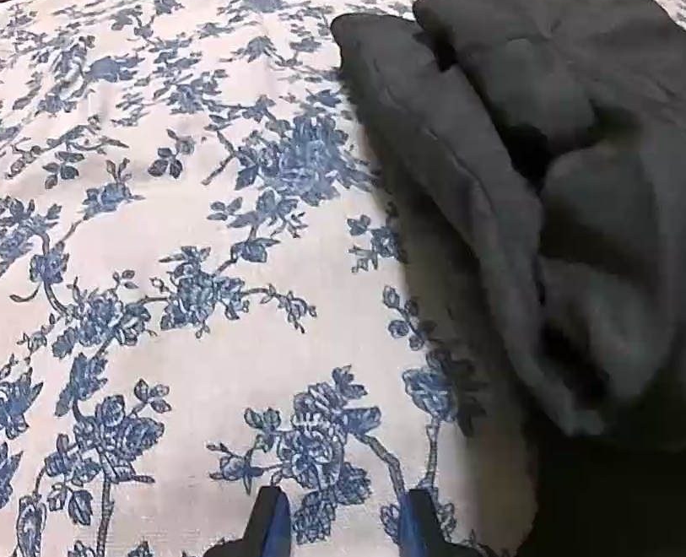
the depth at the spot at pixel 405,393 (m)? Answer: 0.145 m, roughly.
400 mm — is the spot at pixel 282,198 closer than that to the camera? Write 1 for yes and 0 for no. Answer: 1
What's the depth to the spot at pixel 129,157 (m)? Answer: Looks like 0.242 m.
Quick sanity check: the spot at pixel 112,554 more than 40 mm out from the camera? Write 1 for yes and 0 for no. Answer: 1
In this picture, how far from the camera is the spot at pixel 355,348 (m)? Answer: It's 0.160 m away.
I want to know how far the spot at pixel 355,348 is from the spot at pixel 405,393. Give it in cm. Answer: Roughly 2.3 cm.
